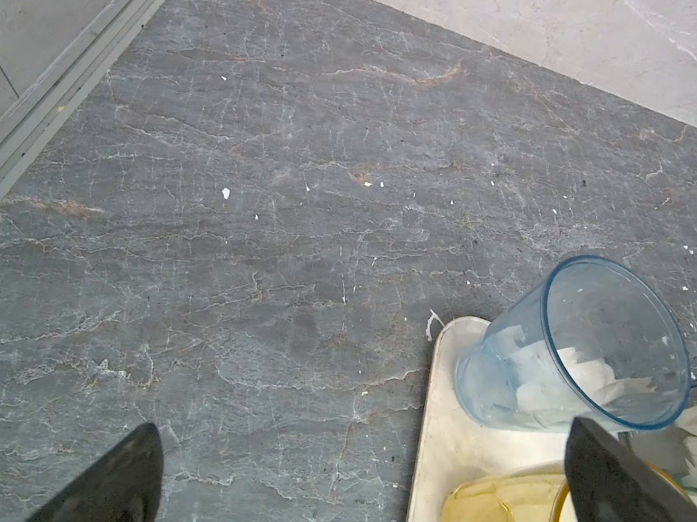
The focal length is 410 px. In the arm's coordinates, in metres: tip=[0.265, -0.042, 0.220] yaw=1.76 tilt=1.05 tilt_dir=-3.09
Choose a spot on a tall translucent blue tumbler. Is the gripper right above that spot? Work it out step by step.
Tall translucent blue tumbler: at (582, 350)
Where the gripper would land: (286, 481)
Gap right in the picture ≈ 0.180 m
Gap up in the picture ≈ 0.065 m
Picture right, in the arm's axes = (cos(yaw), sin(yaw)) = (cos(1.76), sin(1.76)) = (-0.188, 0.982)
Picture up, in the arm's axes = (-sin(yaw), cos(yaw)) = (-0.982, -0.188)
Move = gap right · picture right + gap up · picture up = 0.180 · (-0.188, 0.982) + 0.065 · (-0.982, -0.188) = (-0.098, 0.165) m
Target = tip + move = (0.265, -0.042) + (-0.098, 0.165) = (0.167, 0.123) m
Distance to move = √((-0.098)² + 0.165²) = 0.192 m
Lined up (within 0.02 m)? 0.192 ≥ 0.02, so no
